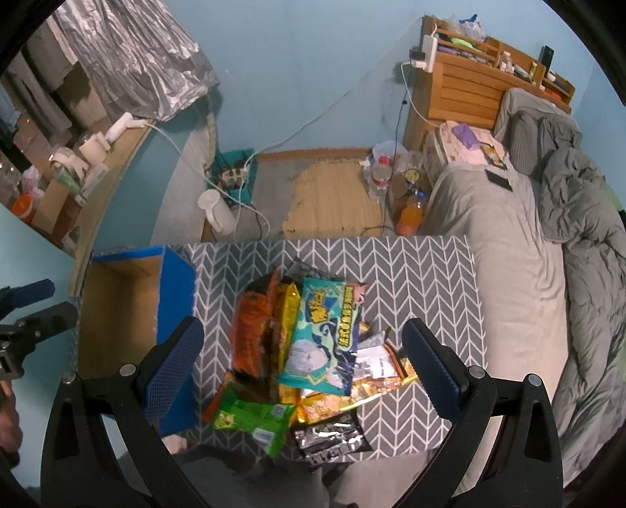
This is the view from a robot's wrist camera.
- how far is the open chevron box at (117, 313) from the grey chevron lid at (411, 274) in real life
- 61.4 centimeters
- Note to self: check how much farther the spot at (135, 209) is from the camera than the orange packet at (250, 331).
- 42.9 centimeters
- Does the open chevron box at (117, 313) appear closer to the camera than the wooden headboard shelf at (470, 78) in this picture? Return a boolean.
- True
- Does the teal packet at (324, 336) lie beyond 53 centimeters of the camera? Return a boolean.
- False
- what is distance of the spot at (448, 336) to the camera
- 33.4 centimeters
- The grey chevron lid at (411, 274) is how far from the camera?
- 39.0 centimeters
- What is the depth value of the green packet at (254, 420)?
- 23.8 centimeters
- Does the black-and-silver packet at (332, 435) lie farther from the camera than the power strip at (235, 176)? Return a boolean.
- False
